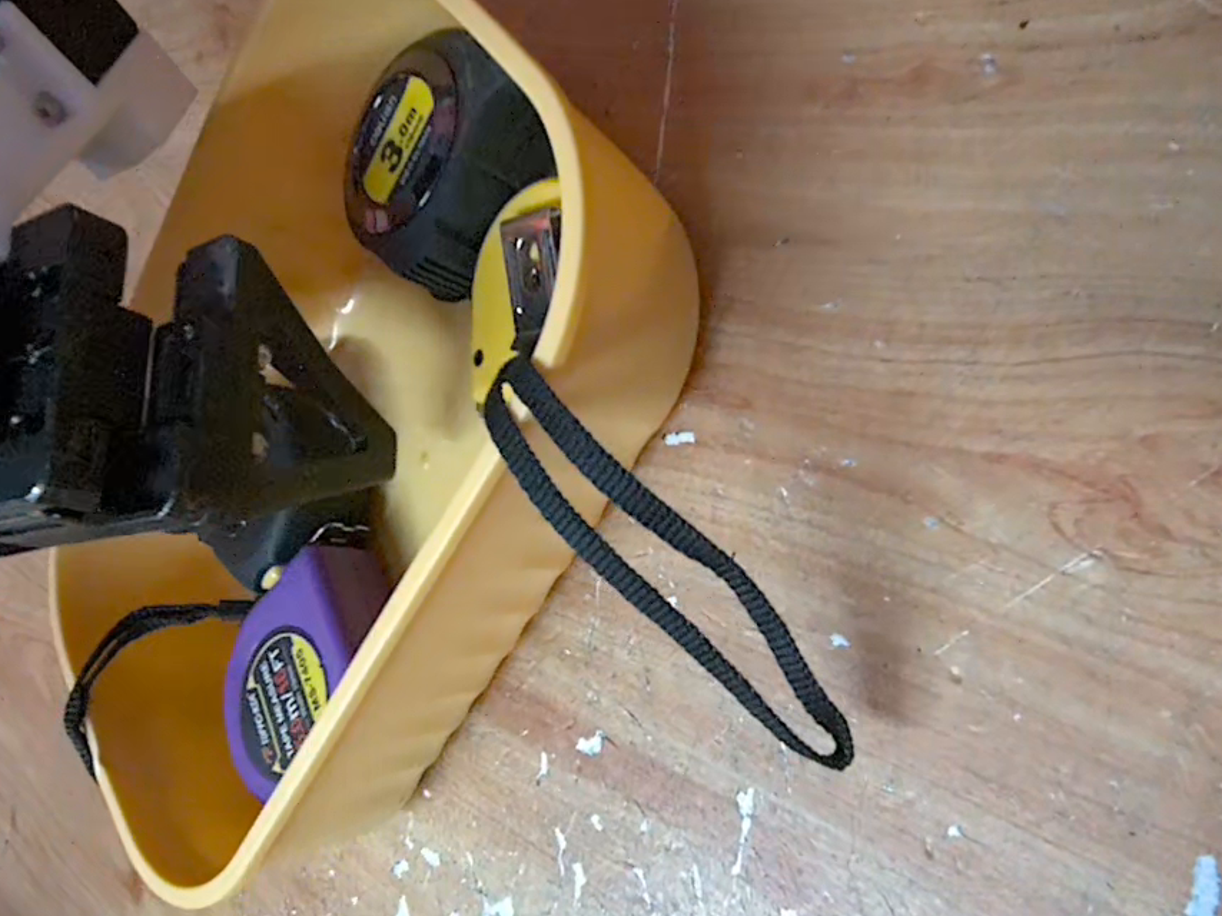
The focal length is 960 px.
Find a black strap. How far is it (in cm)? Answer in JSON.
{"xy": [617, 483], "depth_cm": 19.9}
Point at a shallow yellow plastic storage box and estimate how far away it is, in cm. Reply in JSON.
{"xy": [474, 554], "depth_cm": 23.1}
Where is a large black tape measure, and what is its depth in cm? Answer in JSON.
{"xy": [445, 149], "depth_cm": 26.7}
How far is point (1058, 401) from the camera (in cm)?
20.3
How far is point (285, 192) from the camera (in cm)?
31.2
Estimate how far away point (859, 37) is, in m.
0.235
